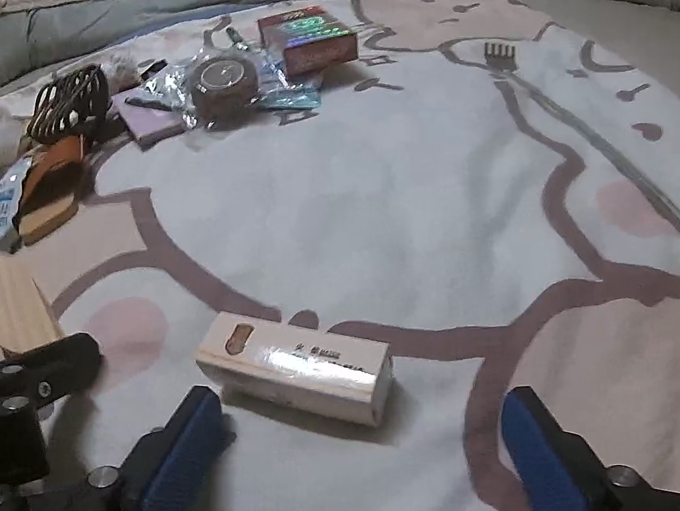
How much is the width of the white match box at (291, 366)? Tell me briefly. About 0.022 m.
